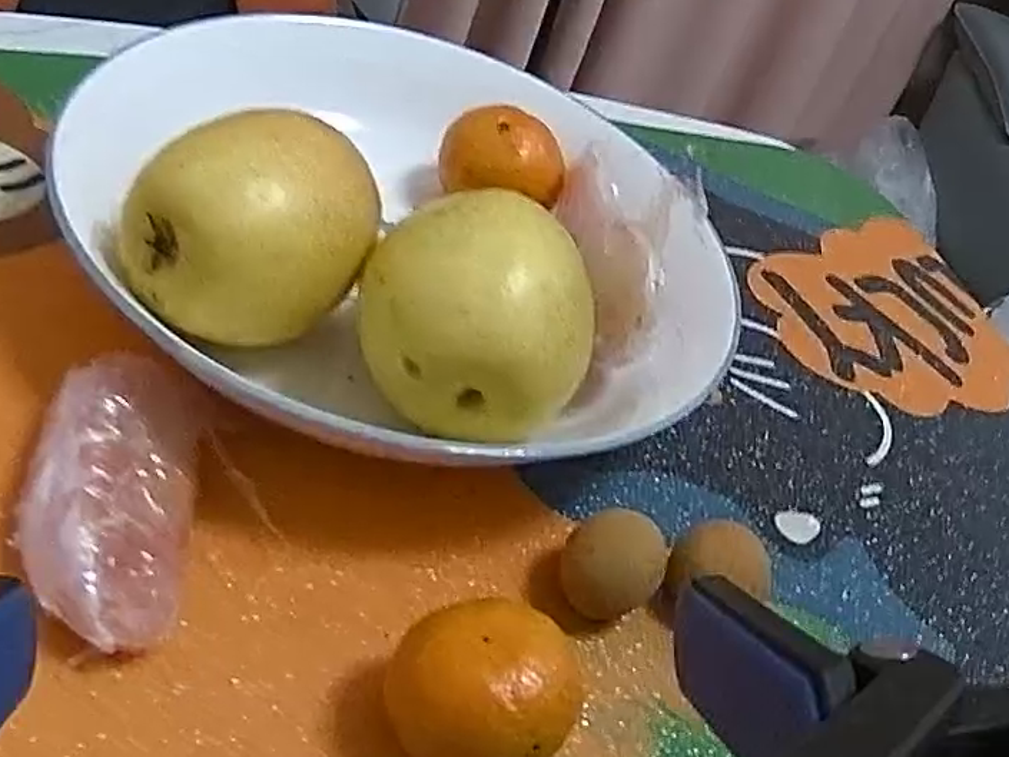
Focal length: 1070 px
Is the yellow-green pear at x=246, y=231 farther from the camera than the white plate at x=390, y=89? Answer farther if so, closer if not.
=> closer
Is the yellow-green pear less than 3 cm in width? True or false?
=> false
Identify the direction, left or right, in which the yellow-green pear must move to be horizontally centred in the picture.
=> right
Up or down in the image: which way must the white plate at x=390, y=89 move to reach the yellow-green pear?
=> down
